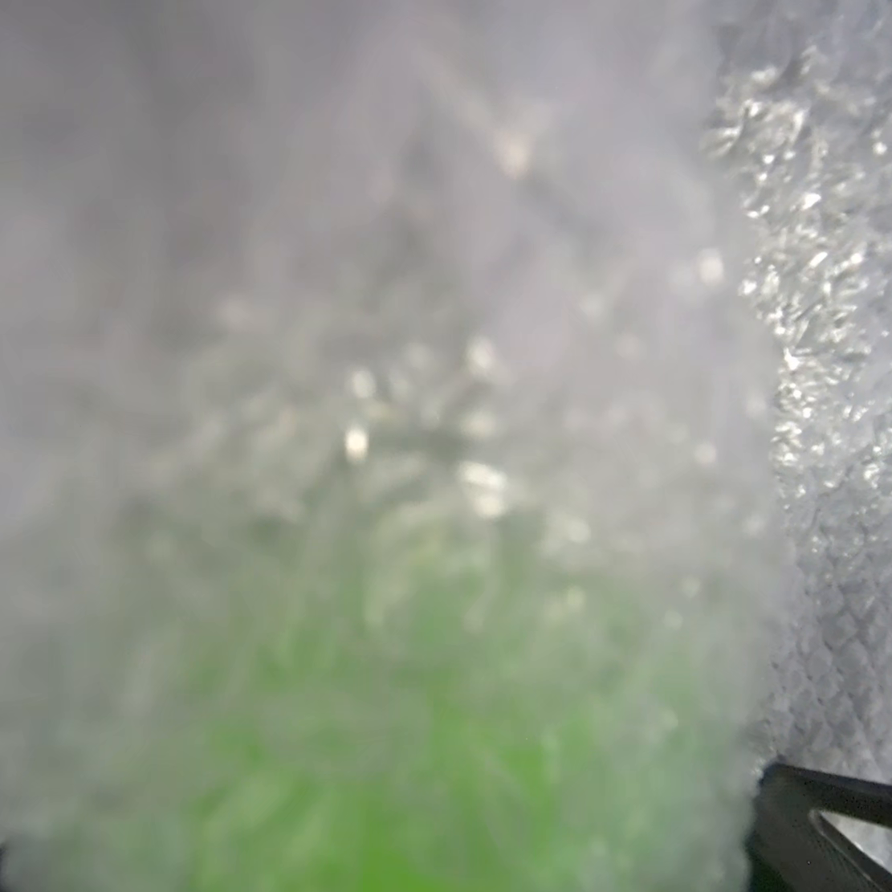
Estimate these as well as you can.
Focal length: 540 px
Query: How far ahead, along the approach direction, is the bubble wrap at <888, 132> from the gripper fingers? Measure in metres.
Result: 0.076m
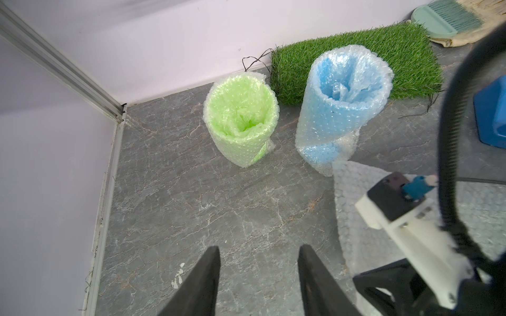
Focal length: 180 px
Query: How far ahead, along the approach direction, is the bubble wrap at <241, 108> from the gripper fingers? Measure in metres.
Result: 0.187m
